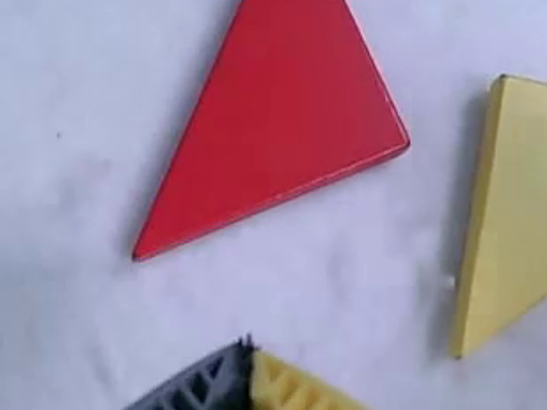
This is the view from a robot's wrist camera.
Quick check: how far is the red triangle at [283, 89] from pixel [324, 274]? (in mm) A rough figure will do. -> about 42 mm
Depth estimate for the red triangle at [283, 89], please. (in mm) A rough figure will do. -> about 179 mm
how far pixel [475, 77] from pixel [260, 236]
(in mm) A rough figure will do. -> about 65 mm
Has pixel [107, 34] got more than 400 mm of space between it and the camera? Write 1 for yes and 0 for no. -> 0
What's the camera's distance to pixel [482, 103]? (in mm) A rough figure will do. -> about 192 mm
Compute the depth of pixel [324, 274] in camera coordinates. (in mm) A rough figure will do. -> about 179 mm
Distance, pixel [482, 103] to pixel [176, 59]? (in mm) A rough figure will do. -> about 73 mm
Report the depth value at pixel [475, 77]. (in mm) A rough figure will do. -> about 193 mm
